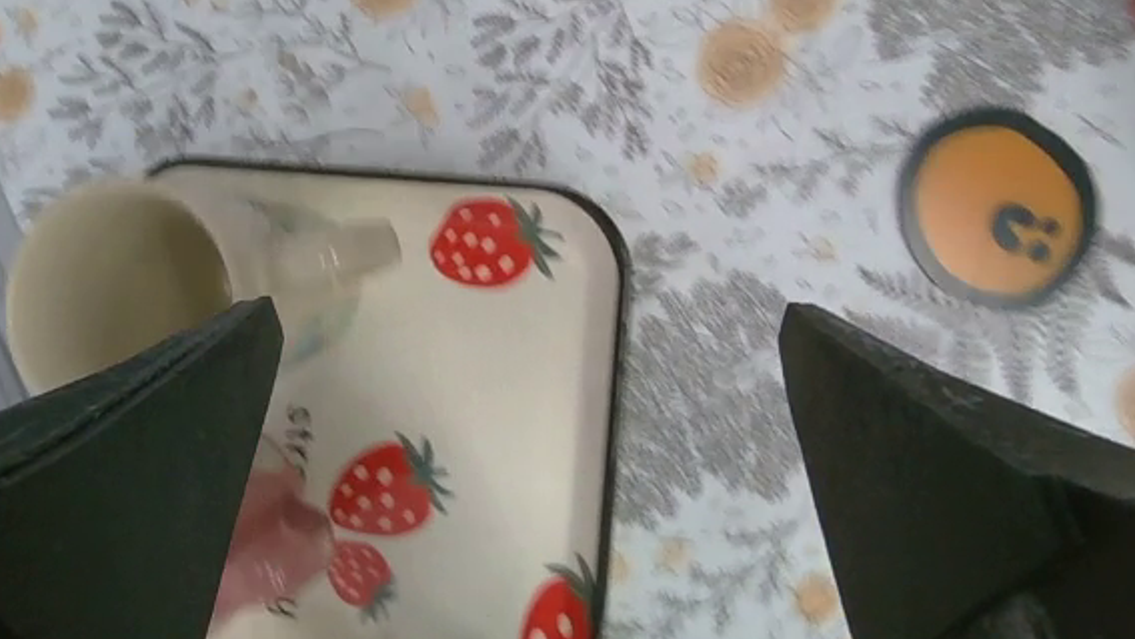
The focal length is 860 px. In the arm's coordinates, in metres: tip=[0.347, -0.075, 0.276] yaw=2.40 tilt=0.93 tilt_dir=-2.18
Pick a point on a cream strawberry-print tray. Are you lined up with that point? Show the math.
Cream strawberry-print tray: at (443, 405)
Spot straight below the gripper: (629, 273)
Offset right in the image ≈ -0.093 m
Offset up in the image ≈ -0.066 m
Image right, in the arm's axes = (cos(yaw), sin(yaw)) = (cos(2.40), sin(2.40)) = (-0.737, 0.675)
Image up, in the arm's axes = (-sin(yaw), cos(yaw)) = (-0.675, -0.737)
Move = offset right × image right + offset up × image up = -0.093 × (-0.737, 0.675) + (-0.066) × (-0.675, -0.737) = (0.113, -0.014) m
Goal = tip + move = (0.347, -0.075) + (0.113, -0.014) = (0.460, -0.089) m
Distance to move = √(0.113² + (-0.014)²) = 0.114 m
Lined up (within 0.02 m)? 0.114 ≥ 0.02, so no
